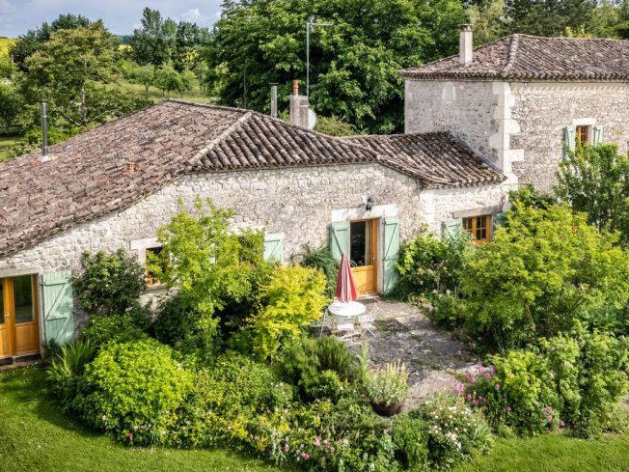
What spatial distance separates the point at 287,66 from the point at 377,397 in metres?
19.2

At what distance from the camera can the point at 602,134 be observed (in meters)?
18.9

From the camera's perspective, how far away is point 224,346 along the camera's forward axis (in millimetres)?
12496

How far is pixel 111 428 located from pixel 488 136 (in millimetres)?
11957

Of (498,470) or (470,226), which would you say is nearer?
(498,470)

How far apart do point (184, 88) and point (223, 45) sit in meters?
25.8

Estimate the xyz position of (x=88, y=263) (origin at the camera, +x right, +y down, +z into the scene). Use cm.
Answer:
(-415, 50, 1288)

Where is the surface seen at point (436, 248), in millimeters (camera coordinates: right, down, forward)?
(2860, 285, 16031)

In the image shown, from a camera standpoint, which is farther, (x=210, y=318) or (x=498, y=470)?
(x=210, y=318)

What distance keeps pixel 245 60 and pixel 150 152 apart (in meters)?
15.4

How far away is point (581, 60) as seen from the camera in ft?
62.5

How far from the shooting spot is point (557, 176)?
1699cm

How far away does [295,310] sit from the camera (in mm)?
11939

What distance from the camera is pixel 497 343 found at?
43.1ft

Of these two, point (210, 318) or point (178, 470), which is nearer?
point (178, 470)

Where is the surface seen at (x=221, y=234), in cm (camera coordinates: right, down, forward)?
(-165, -4, 1233)

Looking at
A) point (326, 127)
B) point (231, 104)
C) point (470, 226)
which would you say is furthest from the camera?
point (231, 104)

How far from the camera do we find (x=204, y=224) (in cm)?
1242

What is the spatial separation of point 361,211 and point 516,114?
5.39 m

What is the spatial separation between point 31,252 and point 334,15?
63.7 feet

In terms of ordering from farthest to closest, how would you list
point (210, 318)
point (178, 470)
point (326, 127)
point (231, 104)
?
point (231, 104), point (326, 127), point (210, 318), point (178, 470)

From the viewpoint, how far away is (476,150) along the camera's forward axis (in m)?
18.4

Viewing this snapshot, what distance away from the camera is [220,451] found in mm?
10187
